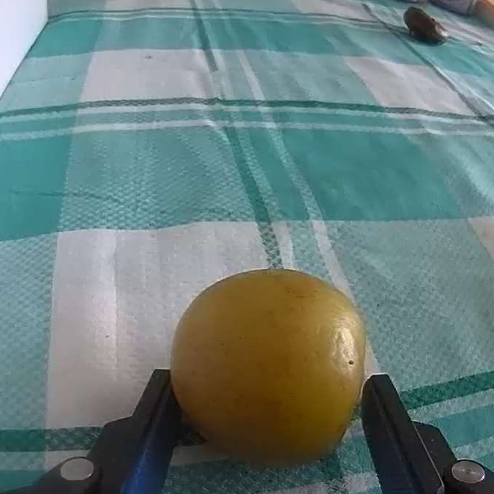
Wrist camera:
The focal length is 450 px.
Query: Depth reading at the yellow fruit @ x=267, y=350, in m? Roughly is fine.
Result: about 0.09 m
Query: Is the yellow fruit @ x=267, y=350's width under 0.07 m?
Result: yep
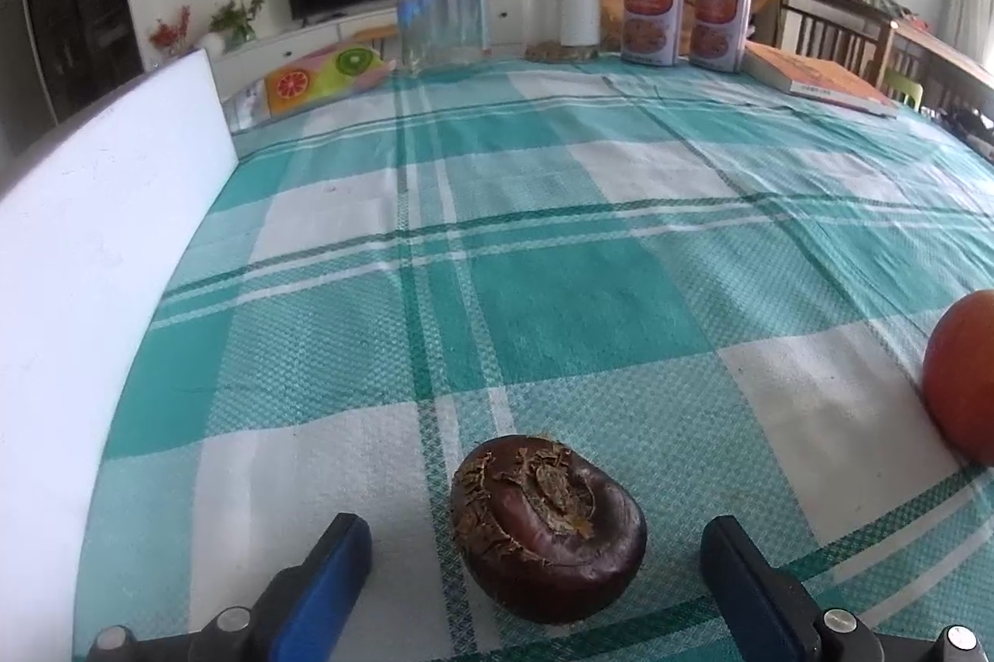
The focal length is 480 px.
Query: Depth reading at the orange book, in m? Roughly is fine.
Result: about 0.39 m
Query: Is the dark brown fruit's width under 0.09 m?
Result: yep
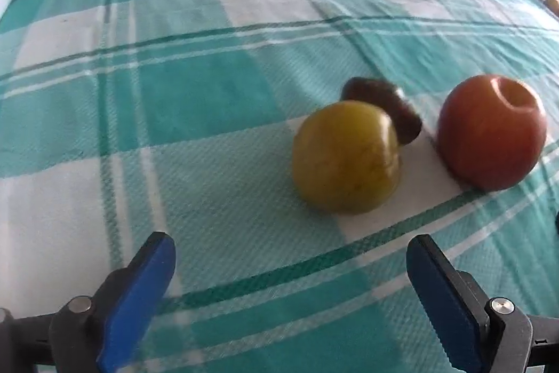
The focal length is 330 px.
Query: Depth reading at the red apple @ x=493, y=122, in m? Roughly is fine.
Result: about 0.14 m
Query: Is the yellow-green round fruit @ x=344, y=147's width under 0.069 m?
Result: yep
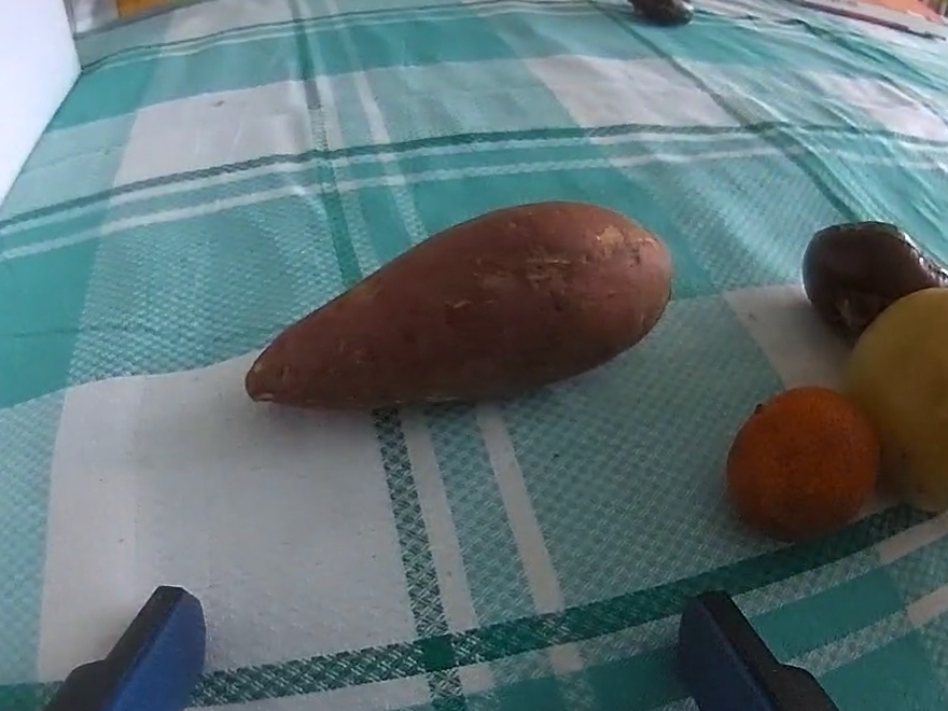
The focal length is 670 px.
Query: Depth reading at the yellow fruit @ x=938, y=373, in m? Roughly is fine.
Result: about 0.10 m
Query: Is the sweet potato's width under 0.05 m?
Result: yep
